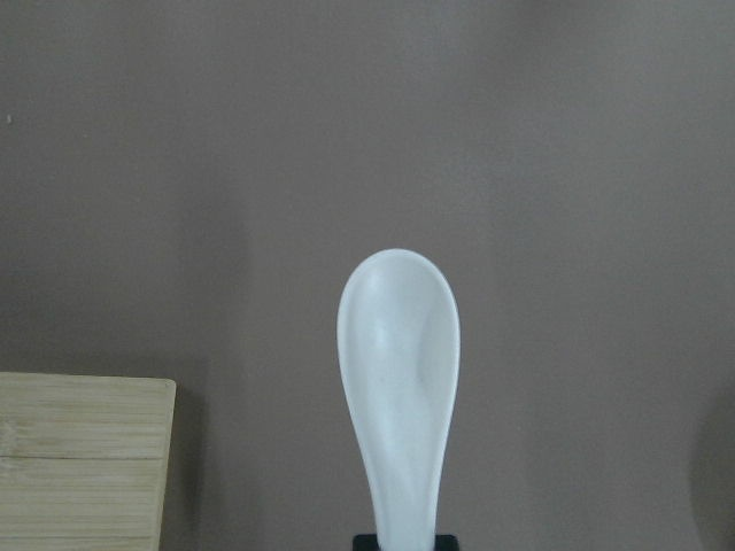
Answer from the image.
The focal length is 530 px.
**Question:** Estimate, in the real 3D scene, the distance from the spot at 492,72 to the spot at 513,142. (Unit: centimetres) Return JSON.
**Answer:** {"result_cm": 4.5}

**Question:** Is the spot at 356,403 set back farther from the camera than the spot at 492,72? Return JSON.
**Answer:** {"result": false}

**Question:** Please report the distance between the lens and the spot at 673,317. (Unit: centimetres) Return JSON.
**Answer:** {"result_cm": 30.5}

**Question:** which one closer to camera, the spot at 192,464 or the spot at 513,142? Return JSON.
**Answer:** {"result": "spot at 192,464"}

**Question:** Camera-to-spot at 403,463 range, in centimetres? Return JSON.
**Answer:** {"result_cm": 15.3}

